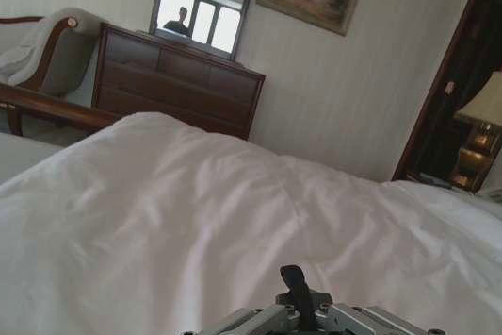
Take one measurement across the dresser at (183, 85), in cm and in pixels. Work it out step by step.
Physical size ≈ 113.7 cm
Opposite edges: (97, 65), (256, 103)
Size in the image = √((256 − 97)² + (103 − 65)²) = 163 px
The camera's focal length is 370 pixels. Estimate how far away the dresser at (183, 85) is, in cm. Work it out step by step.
Distance from the camera = focal length × physical size / size in the image = 370 × 113.7 / 163 = 258.1 cm
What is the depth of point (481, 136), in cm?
235.6
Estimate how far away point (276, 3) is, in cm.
302.8
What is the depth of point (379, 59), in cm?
333.4
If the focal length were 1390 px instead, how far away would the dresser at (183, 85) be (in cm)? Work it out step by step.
Distance from the camera = focal length × physical size / size in the image = 1390 × 113.7 / 163 = 969.6 cm
